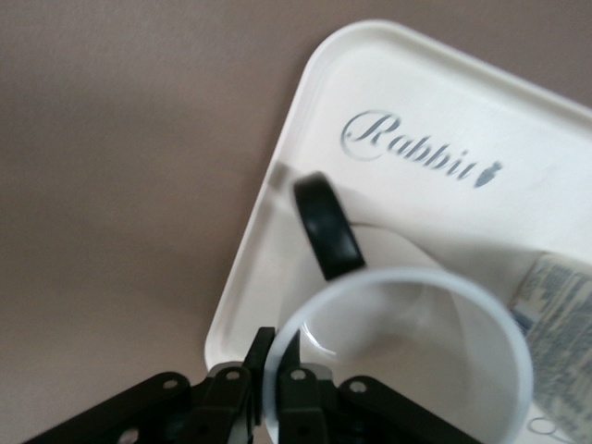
[INFO] point <462, 163> depth: 0.190 metres
[INFO] farther from camera (point <240, 365> vs point <264, 92>): Point <264, 92>
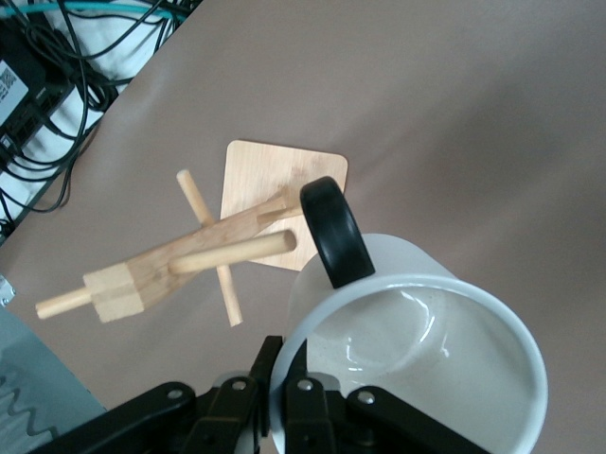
[INFO] point <43, 23> depth: 0.495 metres
[INFO] farther from camera (point <580, 342> vs point <327, 342>): Point <580, 342>
